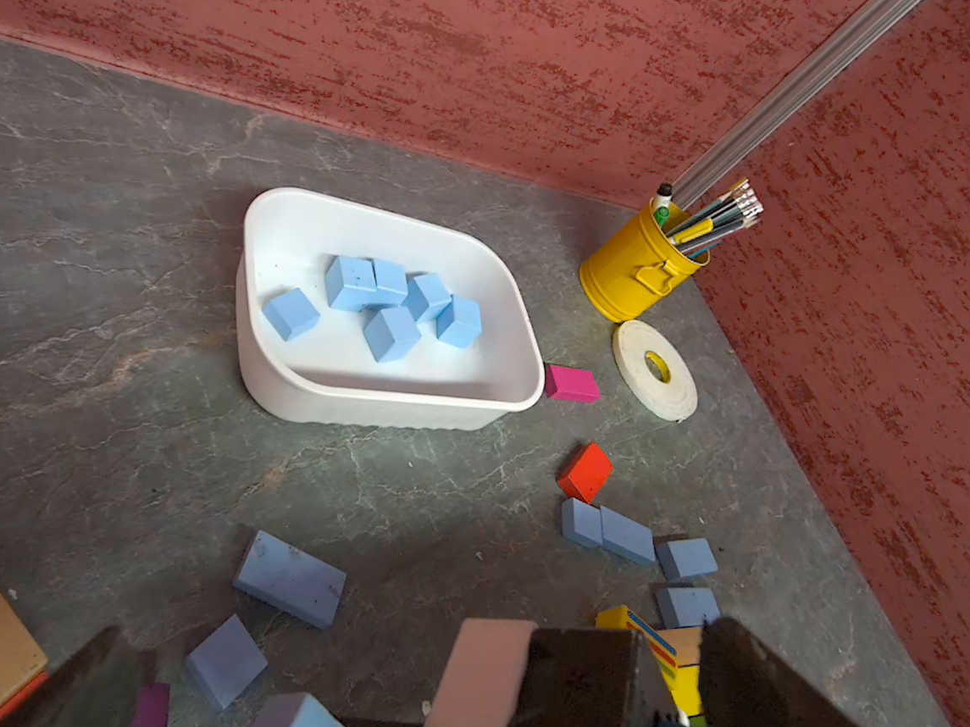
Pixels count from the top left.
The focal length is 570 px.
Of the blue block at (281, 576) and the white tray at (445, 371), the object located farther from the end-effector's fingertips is the white tray.
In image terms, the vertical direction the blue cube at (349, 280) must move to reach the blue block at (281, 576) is down.
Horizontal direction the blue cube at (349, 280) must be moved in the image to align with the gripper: right.
